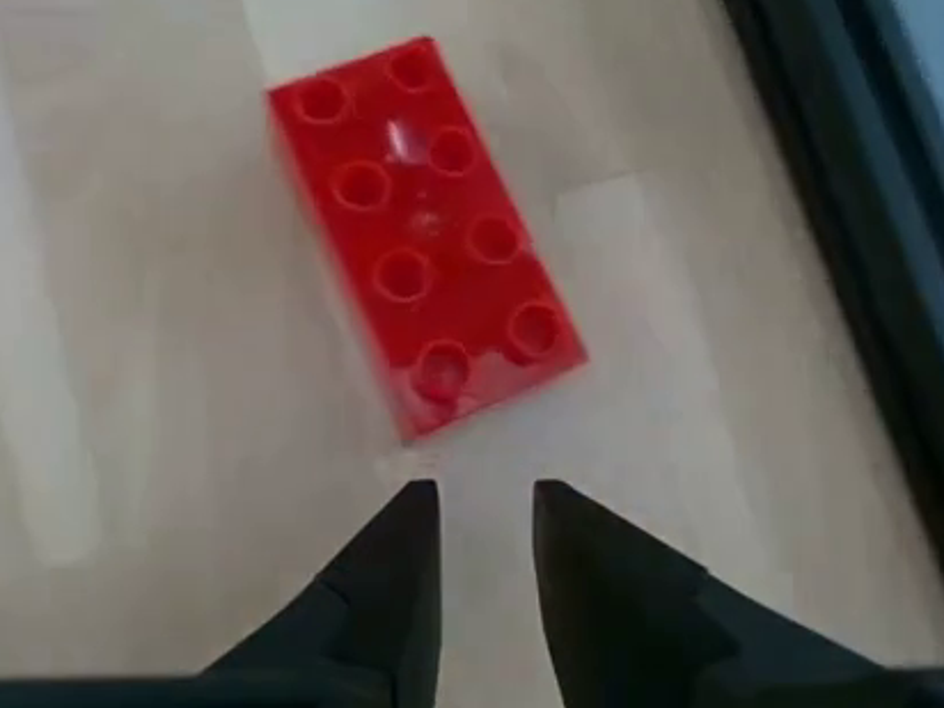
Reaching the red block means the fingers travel 0.4 inches to the left, 1.5 inches up and 1.2 inches forward.
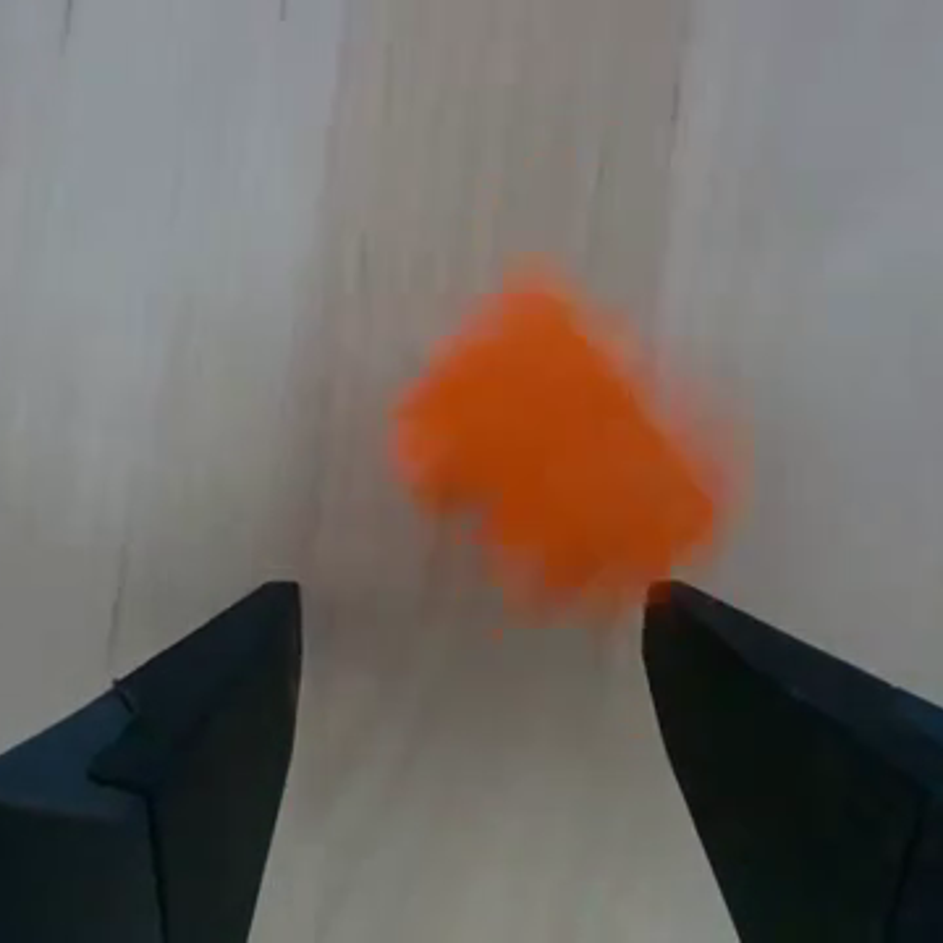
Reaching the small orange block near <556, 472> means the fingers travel 0.5 inches to the right, 0.7 inches up and 0.5 inches forward.
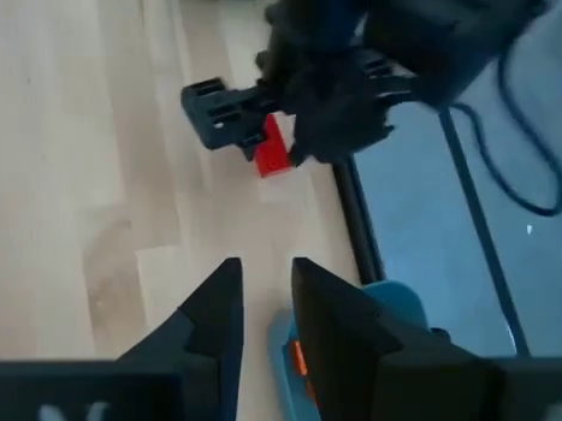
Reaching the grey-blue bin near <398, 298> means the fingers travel 6.3 inches to the right, 6.0 inches down and 9.1 inches forward.
